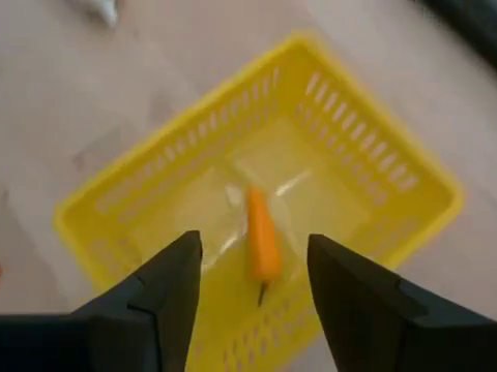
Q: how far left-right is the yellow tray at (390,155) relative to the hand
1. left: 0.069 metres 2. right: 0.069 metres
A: 2
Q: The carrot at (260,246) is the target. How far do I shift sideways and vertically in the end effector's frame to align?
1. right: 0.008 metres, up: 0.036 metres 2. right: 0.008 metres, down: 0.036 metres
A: 2
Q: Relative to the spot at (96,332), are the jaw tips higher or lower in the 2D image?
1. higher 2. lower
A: 1
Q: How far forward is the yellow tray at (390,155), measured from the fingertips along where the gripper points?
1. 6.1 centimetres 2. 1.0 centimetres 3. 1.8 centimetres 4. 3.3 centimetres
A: 1
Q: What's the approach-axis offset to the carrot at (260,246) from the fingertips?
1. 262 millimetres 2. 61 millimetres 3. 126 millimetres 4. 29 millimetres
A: 2
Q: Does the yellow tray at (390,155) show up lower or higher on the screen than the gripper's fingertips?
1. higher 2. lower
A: 1
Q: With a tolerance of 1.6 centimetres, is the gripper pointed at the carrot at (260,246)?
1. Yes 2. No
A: 2
